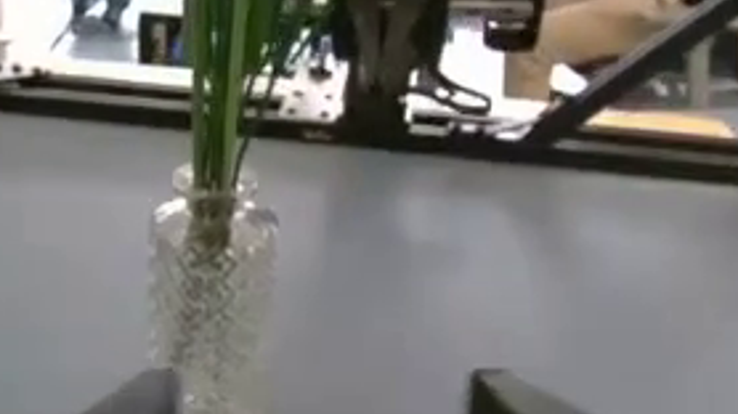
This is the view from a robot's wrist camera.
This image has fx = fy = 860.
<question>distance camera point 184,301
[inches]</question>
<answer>13.9 inches from the camera.</answer>
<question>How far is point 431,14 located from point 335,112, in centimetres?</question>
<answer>Straight line: 26.1 centimetres.</answer>
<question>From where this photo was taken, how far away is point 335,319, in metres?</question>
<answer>0.503 metres from the camera.</answer>
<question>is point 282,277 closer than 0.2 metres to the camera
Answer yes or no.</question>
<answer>No</answer>
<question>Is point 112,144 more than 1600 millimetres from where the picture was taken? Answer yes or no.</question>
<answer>No</answer>
